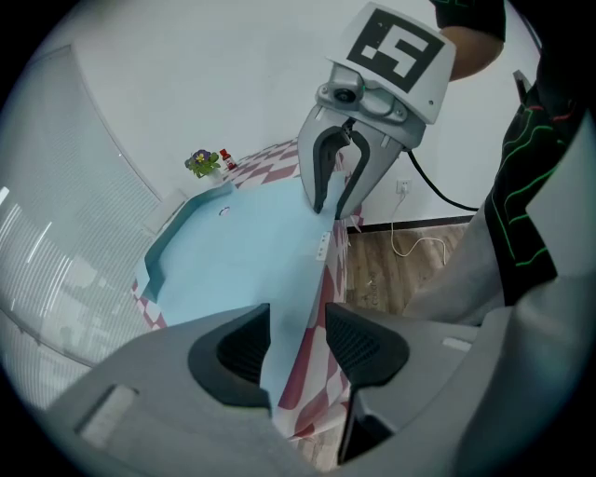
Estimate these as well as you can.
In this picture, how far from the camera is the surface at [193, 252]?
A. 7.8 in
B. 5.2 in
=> A
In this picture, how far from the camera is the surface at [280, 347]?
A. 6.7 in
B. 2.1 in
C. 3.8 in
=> C
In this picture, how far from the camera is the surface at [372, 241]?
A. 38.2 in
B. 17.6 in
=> A
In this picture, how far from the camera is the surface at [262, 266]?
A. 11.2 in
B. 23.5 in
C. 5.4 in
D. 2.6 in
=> C
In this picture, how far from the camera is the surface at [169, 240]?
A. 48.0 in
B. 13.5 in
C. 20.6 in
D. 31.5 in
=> B
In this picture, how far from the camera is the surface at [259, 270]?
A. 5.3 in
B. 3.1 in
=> A
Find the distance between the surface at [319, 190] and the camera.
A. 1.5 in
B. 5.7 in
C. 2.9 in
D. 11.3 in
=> B
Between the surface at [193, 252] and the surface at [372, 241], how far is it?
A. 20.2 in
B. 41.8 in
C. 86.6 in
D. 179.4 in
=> B
